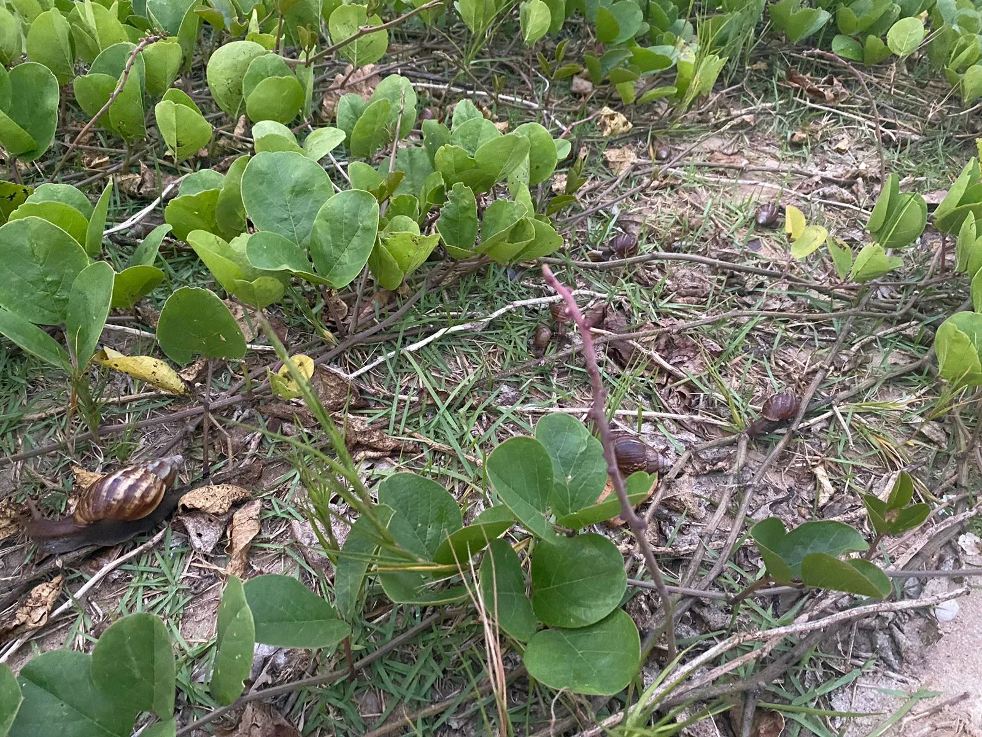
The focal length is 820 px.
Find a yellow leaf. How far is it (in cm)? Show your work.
Location: (143, 370)
Edge pixels: (98, 352), (186, 387)
Span in pixels = √((186 - 98)² + (387 - 352)²) = 95 px
Physical span ≈ 7.5 cm
Distance from the camera = focal length · physical span / span in pixels = 820 · 7.5 / 95 = 64.7 cm
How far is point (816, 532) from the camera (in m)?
0.57
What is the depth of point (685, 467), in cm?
69.4
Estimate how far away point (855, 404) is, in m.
0.75
